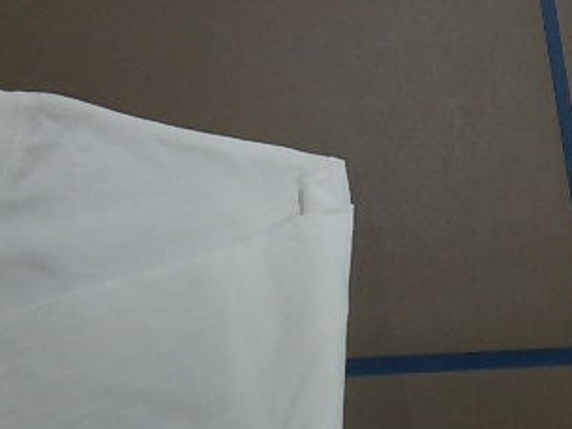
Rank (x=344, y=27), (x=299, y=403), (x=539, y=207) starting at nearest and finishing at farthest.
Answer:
(x=299, y=403) < (x=539, y=207) < (x=344, y=27)

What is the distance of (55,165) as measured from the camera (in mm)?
506

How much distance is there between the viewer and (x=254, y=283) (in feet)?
1.538

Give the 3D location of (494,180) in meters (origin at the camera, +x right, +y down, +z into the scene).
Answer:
(0.123, -0.020, 0.505)

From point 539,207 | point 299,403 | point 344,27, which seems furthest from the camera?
point 344,27

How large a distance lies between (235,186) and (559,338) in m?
0.201

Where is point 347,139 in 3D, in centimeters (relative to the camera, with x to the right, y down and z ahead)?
(3.7, -4.4, 51.6)

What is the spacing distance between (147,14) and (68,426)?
0.253 m

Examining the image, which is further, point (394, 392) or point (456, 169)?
point (456, 169)

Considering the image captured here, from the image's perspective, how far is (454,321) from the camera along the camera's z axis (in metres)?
0.469

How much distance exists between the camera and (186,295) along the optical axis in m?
0.470

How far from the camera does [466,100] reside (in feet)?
1.735

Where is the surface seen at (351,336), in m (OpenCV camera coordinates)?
(0.035, 0.066, 0.467)

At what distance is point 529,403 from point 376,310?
97 mm

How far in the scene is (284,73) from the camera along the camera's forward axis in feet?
1.757

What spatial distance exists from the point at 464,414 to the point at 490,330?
50 millimetres

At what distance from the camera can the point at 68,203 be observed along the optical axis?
1.628 feet

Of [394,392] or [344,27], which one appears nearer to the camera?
[394,392]

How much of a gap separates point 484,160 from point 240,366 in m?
0.190

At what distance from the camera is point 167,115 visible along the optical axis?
52.3cm

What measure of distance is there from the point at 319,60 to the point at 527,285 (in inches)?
7.39

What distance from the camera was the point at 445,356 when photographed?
1.510ft

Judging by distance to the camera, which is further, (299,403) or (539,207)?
(539,207)
